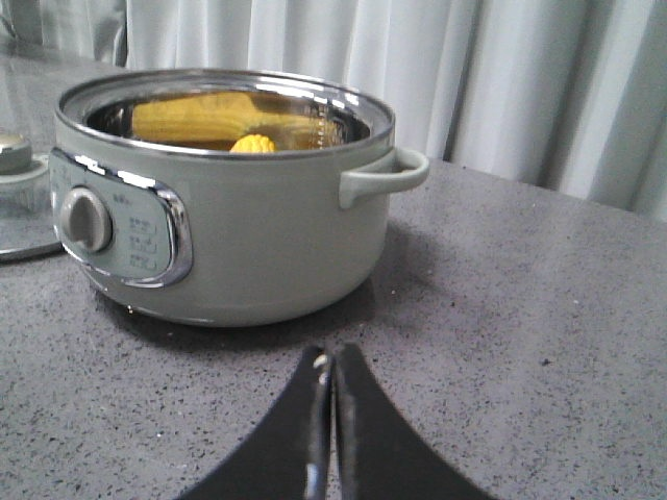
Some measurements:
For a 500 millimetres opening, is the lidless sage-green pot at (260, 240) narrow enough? yes
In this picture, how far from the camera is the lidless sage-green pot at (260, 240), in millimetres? 297 millimetres
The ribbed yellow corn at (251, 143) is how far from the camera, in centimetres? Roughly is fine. 45 centimetres
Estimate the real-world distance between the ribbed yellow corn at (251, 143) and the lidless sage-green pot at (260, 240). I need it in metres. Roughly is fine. 0.18 metres
